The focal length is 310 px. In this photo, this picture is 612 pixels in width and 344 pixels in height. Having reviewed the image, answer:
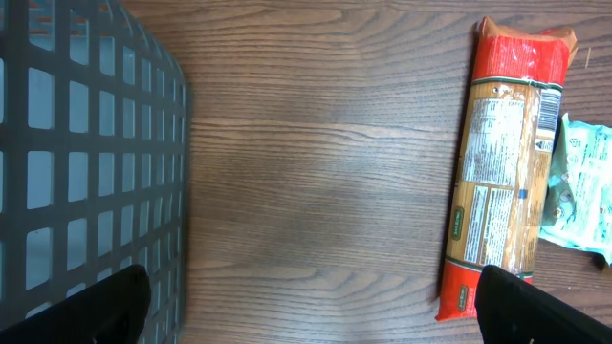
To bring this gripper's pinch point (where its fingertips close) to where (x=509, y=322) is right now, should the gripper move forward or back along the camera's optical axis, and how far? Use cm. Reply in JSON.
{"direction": "back", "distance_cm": 2.1}

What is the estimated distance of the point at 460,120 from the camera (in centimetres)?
32.7

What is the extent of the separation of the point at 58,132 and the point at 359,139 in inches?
10.17

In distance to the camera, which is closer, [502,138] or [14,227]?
[14,227]

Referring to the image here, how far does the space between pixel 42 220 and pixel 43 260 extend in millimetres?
19

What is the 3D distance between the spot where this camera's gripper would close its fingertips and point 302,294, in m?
0.274

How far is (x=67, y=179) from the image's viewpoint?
155 millimetres

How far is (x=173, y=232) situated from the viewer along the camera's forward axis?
313mm

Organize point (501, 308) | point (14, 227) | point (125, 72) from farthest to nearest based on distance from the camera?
point (125, 72)
point (14, 227)
point (501, 308)

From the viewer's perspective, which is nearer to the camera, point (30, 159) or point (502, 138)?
point (30, 159)

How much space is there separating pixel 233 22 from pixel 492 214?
333 millimetres

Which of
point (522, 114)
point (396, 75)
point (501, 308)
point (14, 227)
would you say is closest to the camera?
point (501, 308)

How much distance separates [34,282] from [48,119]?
74 millimetres

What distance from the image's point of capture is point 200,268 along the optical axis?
1.175 ft

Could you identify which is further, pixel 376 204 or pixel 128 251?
pixel 376 204

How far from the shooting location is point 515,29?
0.319 meters

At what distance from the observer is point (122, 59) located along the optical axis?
20.2 cm

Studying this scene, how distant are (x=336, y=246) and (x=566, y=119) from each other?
0.265 m

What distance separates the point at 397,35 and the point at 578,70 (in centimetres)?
18.7

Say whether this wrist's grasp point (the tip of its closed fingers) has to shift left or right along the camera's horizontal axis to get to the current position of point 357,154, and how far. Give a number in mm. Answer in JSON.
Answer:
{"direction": "right", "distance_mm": 55}

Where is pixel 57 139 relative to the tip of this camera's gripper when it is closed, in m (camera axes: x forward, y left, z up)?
(0.052, 0.119, 0.050)

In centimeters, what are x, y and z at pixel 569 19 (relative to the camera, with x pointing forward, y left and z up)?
(31.4, -26.8, 15.7)

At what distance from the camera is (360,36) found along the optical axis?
13.06 inches

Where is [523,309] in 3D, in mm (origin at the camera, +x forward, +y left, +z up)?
(71, -50, -31)

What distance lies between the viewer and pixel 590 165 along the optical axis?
0.291 m

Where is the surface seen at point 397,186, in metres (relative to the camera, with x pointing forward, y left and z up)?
(0.335, -0.097, -0.015)

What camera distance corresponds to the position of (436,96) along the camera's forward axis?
1.075 ft
